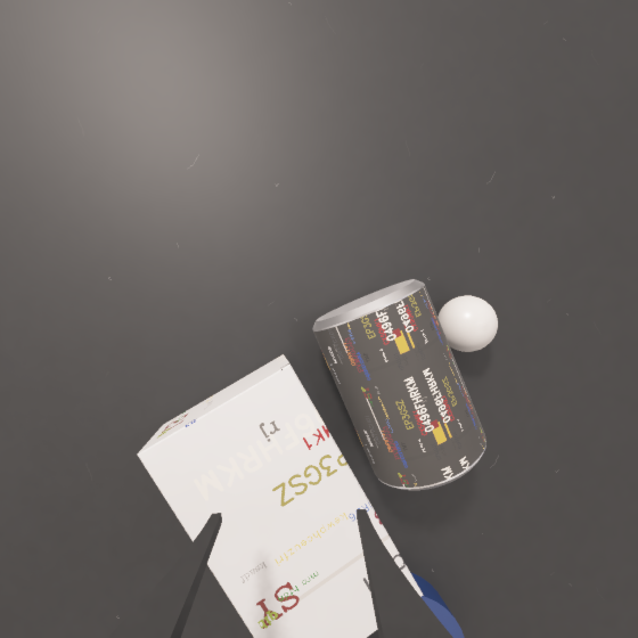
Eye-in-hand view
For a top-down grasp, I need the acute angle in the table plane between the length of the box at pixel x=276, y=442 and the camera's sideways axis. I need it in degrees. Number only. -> 60
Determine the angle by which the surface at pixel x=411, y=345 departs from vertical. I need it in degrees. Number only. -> 84
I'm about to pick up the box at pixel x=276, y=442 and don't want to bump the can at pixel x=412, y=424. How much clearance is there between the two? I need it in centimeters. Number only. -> 1.2
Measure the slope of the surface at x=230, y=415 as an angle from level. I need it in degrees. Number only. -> 0
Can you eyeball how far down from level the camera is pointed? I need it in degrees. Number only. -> 80
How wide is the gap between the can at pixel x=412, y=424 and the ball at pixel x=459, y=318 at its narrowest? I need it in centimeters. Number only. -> 1.3
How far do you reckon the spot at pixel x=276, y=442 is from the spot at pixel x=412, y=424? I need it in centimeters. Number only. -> 7.5
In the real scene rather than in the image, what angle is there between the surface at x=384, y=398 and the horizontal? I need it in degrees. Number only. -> 33
